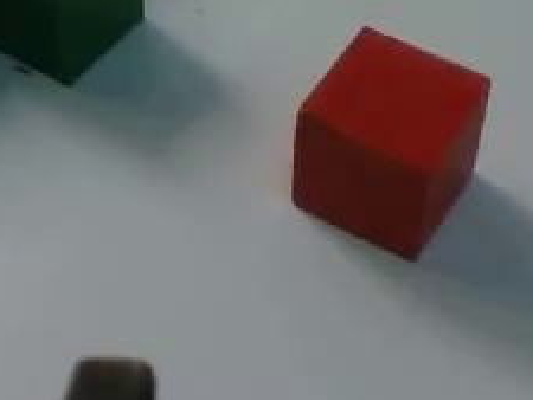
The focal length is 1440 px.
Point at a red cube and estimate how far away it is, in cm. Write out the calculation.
Location: (392, 119)
Endpoints: (346, 228), (427, 52)
Apparent size = sqrt((427 - 346)^2 + (228 - 52)^2) = 194 px
True size: about 6.7 cm
Distance from the camera = focal length * true size / apparent size = 1440 * 6.7 / 194 = 49.7 cm
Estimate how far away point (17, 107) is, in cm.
55.5
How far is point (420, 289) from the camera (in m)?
0.491
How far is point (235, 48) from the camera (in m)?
0.573
